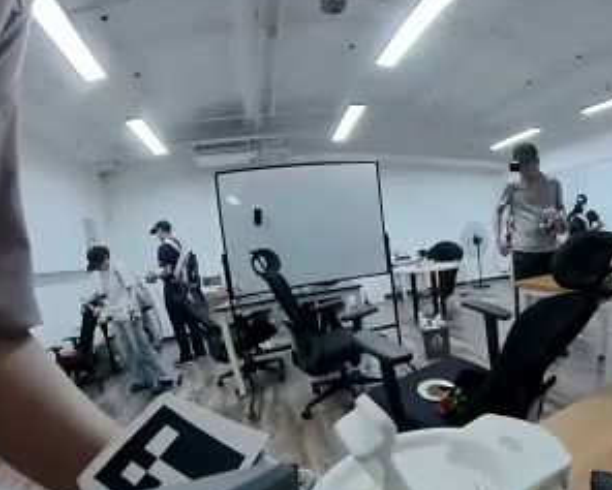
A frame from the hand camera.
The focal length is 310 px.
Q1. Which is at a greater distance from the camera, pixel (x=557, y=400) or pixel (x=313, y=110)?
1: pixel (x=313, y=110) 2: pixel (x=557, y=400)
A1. 1

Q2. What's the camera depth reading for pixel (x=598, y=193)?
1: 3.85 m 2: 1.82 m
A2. 1

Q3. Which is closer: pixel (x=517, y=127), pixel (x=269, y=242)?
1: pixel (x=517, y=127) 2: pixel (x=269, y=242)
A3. 2

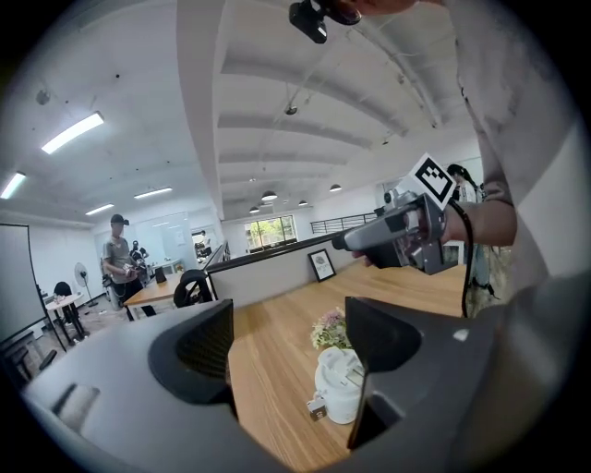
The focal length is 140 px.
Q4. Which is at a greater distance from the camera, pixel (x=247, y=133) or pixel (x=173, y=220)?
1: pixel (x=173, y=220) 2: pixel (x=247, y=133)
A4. 1

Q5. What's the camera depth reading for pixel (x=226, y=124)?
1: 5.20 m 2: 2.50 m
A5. 2

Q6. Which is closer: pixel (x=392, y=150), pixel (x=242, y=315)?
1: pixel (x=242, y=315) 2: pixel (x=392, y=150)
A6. 1

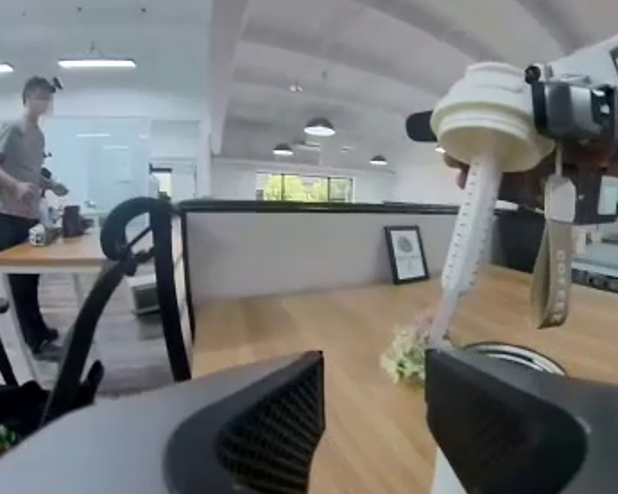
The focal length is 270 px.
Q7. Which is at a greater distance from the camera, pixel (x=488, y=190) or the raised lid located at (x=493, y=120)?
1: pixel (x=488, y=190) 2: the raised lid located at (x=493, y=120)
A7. 1

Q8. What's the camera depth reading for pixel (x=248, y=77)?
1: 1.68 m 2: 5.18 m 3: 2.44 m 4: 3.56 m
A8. 2

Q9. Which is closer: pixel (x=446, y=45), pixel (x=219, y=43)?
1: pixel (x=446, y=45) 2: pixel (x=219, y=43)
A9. 2

